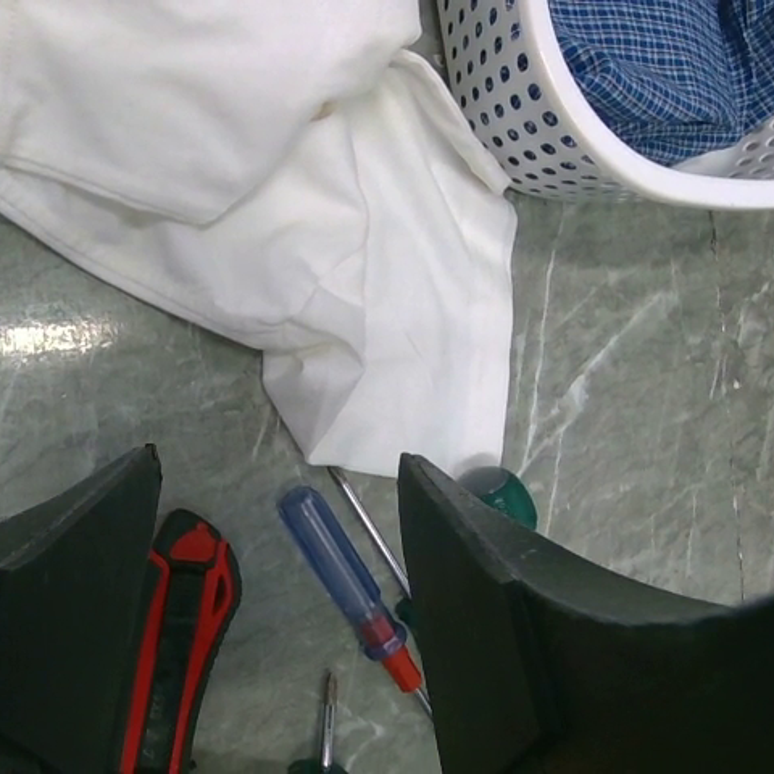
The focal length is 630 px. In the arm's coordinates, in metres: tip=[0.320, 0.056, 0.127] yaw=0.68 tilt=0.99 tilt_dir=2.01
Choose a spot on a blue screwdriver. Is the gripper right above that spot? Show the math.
Blue screwdriver: pixel (339, 565)
Going straight down, the gripper lands at: (192, 449)
Error right in the picture ≈ 0.061 m
Error up in the picture ≈ -0.048 m
Picture right, in the arm's axes = (cos(yaw), sin(yaw)) = (cos(0.68), sin(0.68)) = (0.778, 0.629)
Picture up, in the arm's axes = (-sin(yaw), cos(yaw)) = (-0.629, 0.778)
Move = error right * picture right + error up * picture up = 0.061 * (0.778, 0.629) + (-0.048) * (-0.629, 0.778) = (0.078, 0.001) m
New position = tip + move = (0.320, 0.056) + (0.078, 0.001) = (0.398, 0.057) m
Distance to move = sqrt(0.078^2 + 0.001^2) = 0.078 m
Lined up (within 0.02 m)? 0.078 >= 0.02, so no
